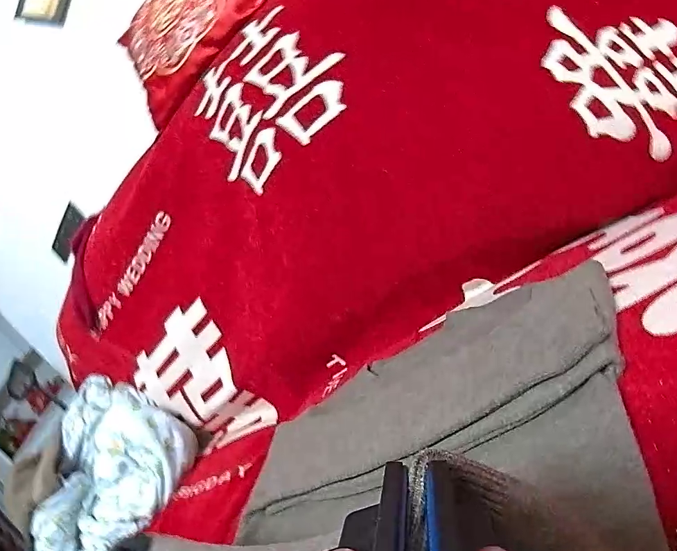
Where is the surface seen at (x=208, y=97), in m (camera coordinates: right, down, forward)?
(-0.219, -0.297, 0.637)

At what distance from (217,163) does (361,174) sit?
266mm

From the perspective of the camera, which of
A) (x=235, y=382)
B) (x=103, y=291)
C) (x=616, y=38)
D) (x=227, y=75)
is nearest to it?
(x=616, y=38)

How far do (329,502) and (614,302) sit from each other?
30.8 centimetres

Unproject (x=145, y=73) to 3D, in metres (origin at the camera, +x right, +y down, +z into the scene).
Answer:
(-0.393, -0.415, 0.722)

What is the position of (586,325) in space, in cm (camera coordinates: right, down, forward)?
(17.9, 3.0, 27.2)

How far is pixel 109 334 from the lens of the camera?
0.933 meters

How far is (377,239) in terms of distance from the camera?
533 millimetres

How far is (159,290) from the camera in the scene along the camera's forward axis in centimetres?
81.3

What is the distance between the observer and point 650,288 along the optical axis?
28.0 cm

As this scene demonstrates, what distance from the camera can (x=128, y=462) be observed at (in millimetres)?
759

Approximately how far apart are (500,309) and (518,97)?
244 mm

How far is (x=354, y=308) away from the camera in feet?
1.895

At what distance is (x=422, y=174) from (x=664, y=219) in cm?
28.0

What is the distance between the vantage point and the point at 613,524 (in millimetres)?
150

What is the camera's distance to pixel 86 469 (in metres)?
0.803

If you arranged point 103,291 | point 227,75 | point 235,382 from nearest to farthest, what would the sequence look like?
point 227,75
point 235,382
point 103,291

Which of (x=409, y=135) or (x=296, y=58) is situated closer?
(x=409, y=135)

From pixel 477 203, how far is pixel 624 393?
0.955 feet

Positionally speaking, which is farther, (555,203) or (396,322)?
(396,322)

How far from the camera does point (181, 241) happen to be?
0.755 metres

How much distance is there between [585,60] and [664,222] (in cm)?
20.4
